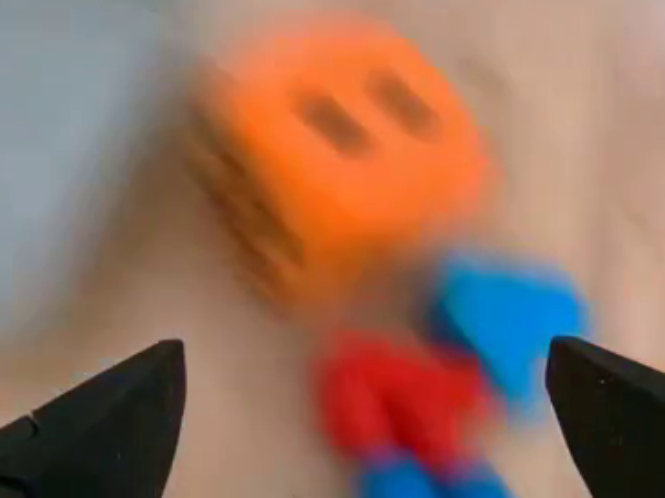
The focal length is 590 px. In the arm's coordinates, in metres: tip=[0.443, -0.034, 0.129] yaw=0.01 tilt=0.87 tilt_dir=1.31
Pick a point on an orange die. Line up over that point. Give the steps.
Orange die: at (340, 129)
Where the gripper would land: (231, 458)
Error right in the picture ≈ 0.015 m
Error up in the picture ≈ 0.092 m
Picture right, in the arm's axes = (cos(yaw), sin(yaw)) = (cos(0.01), sin(0.01)) = (1.000, 0.010)
Picture up, in the arm's axes = (-sin(yaw), cos(yaw)) = (-0.010, 1.000)
Move = error right * picture right + error up * picture up = 0.015 * (1.000, 0.010) + 0.092 * (-0.010, 1.000) = (0.014, 0.092) m
New position = tip + move = (0.443, -0.034) + (0.014, 0.092) = (0.457, 0.058) m
Length of the move = sqrt(0.014^2 + 0.092^2) = 0.093 m
Lined up to begin with (within 0.02 m)? 0.093 >= 0.02, so no
